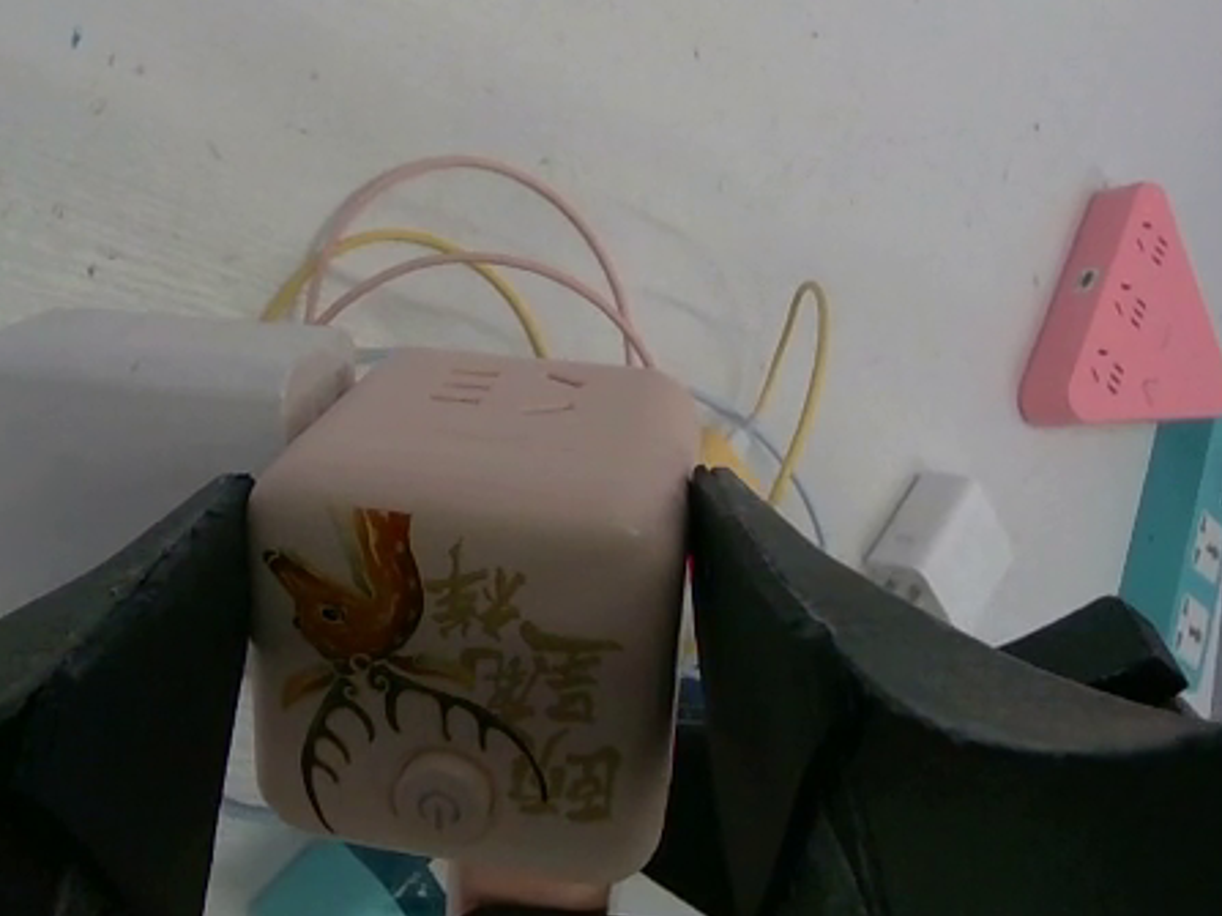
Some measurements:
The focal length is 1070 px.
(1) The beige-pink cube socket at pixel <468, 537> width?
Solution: The real-world width of the beige-pink cube socket at pixel <468, 537> is close to 0.053 meters.
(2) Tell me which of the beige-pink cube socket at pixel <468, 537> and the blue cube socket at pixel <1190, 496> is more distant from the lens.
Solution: When the beige-pink cube socket at pixel <468, 537> and the blue cube socket at pixel <1190, 496> are compared by camera distance, the farther is the blue cube socket.
